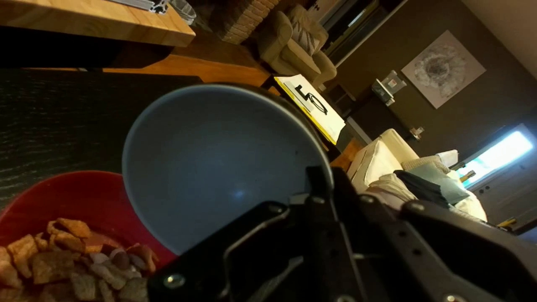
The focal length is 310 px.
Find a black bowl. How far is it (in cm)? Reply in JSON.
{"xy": [222, 163], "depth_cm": 20.0}
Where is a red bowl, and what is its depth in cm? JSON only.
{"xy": [80, 193], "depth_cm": 20.6}
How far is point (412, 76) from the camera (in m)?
4.824
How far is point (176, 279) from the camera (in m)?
0.085
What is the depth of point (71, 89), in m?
0.299
